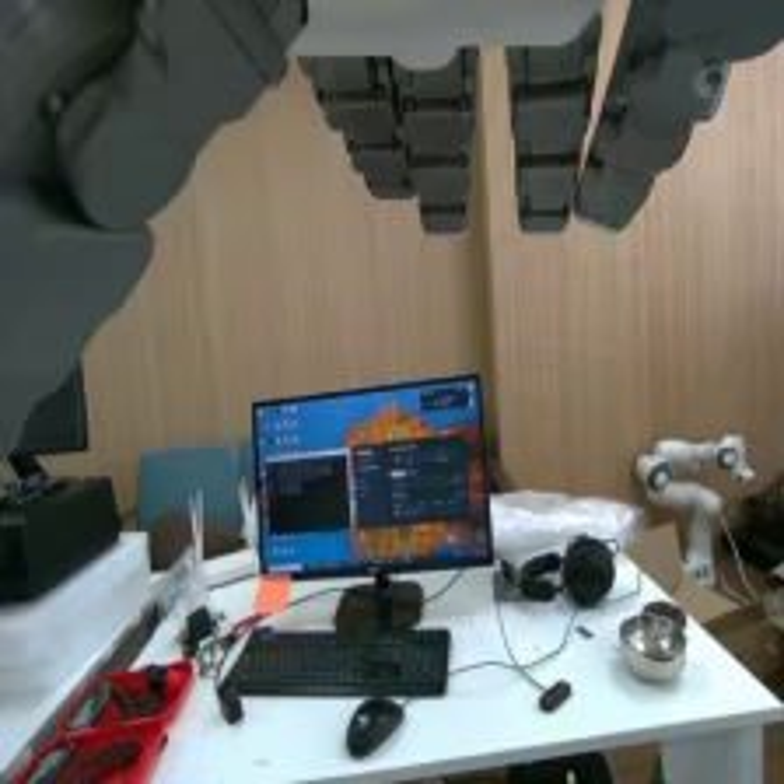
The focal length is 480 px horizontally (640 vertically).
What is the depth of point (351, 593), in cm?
119.4
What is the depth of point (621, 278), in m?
2.648
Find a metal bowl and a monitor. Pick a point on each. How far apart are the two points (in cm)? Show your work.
Metal bowl: at (652, 645), depth ≈ 84.2 cm
Monitor: at (379, 484), depth ≈ 111.3 cm
Gap across the image ≈ 52.3 cm
Depth gap = 111.3 - 84.2 = 27.1 cm
Straight-line distance = sqrt(gap across the image^2 + depth gap^2) = sqrt(52.3^2 + 27.1^2) = 58.9 cm
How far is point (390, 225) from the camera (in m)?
2.823
